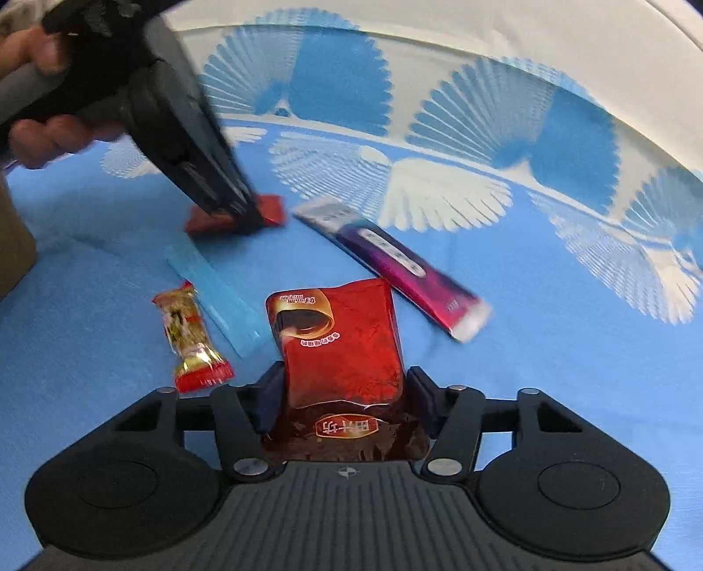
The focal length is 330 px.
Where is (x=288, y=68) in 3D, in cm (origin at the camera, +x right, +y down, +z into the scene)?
(-7.1, -26.5, 31.8)

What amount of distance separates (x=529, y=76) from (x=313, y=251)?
0.989 feet

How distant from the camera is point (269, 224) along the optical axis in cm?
23.3

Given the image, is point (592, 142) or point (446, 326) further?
point (592, 142)

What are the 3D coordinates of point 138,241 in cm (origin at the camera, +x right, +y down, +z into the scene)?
(-16.6, -4.1, 21.9)

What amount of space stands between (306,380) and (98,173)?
1.280 ft

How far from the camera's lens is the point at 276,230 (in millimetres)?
233

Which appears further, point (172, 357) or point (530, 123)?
point (530, 123)

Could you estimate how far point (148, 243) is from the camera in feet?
0.711

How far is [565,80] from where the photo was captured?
243 millimetres

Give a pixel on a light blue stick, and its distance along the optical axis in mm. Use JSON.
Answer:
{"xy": [215, 298], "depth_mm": 185}

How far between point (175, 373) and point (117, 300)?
0.261 feet

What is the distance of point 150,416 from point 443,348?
0.479 feet

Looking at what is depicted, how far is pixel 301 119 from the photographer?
352 millimetres

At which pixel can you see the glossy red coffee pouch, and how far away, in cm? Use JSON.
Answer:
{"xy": [338, 338], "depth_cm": 15.0}

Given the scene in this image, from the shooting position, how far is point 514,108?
0.926 feet

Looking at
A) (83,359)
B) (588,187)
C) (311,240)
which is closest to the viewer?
(83,359)

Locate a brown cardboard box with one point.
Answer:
[12,246]

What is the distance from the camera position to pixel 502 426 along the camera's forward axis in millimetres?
82

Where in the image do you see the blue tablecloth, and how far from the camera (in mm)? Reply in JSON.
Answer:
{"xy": [549, 351], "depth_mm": 175}

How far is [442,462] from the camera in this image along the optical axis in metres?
0.058
